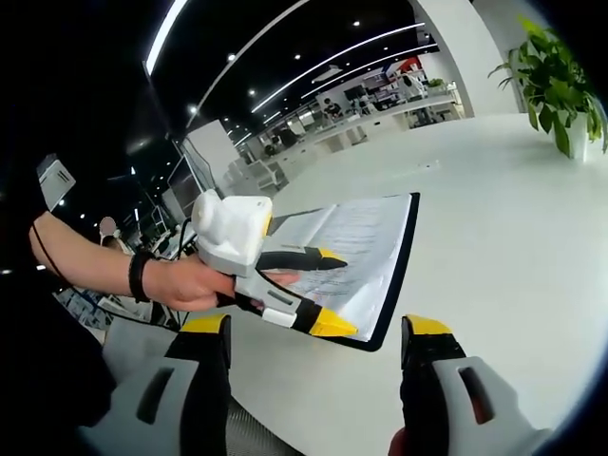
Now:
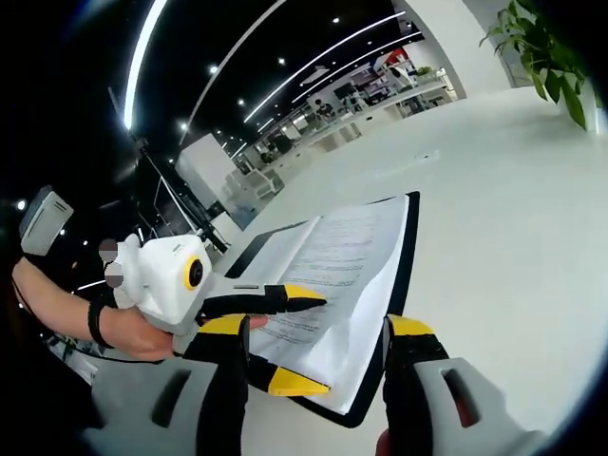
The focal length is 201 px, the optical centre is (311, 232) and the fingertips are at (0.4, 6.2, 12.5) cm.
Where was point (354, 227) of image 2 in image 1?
[367, 213]
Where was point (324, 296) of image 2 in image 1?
[346, 260]
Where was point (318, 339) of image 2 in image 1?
[346, 291]
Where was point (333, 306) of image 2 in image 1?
[353, 267]
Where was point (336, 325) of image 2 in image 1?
[357, 280]
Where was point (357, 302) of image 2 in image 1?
[372, 266]
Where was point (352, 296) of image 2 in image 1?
[368, 261]
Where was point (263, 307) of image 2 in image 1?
[301, 264]
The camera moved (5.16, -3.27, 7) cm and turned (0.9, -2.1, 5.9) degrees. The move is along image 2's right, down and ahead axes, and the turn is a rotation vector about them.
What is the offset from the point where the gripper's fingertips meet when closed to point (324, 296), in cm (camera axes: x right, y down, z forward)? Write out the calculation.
Same point in image 1: (346, 260)
Lens distortion: small
With the camera's turn undone = (346, 260) rotated by (-0.9, 2.1, -5.9) degrees = (357, 259)
Parallax in y = 259 - 296 = -37 px
Pixels from centre = 259 - 232 = 27 px
Depth = (focal length * move down - pixels from centre * move ahead) / parallax = (201 * (-3.27) - 27 * 7) / (-37) = (-657.27 - 189) / (-37) = -846.27 / (-37) = 22.9 cm
Right of the camera: about 1.5 cm
Down from the camera: about 7.6 cm
From the fingertips = (right, down, depth) - fingertips = (1.5, 7.6, 22.9) - (0.4, 6.2, 12.5) = (1.1, 1.4, 10.4) cm
Between the fingers? no
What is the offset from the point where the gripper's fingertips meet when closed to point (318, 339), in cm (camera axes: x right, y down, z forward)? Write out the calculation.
Same point in image 1: (346, 291)
Lens distortion: too large to triangulate
Estimated depth: about 17.5 cm
Right of the camera: about 0.7 cm
Down from the camera: about 10.4 cm
From the fingertips = (right, down, depth) - fingertips = (0.7, 10.4, 17.5) - (0.4, 6.2, 12.5) = (0.3, 4.2, 5.0) cm
Between the fingers? no
